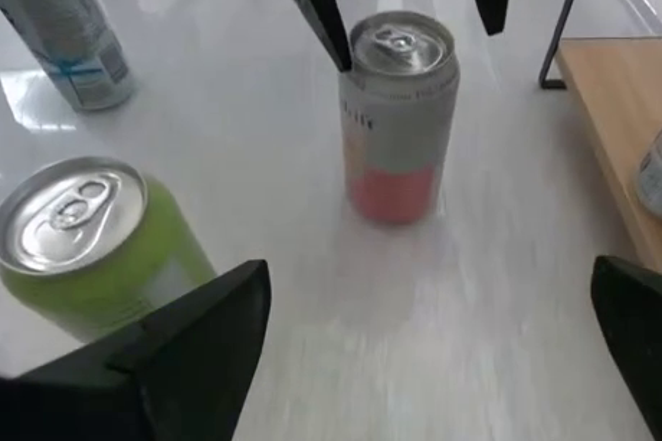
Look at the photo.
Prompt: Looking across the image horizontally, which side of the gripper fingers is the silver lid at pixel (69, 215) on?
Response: left

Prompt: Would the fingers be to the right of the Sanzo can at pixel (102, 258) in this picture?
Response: yes

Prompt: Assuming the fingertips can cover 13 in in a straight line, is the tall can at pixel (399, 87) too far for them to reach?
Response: no

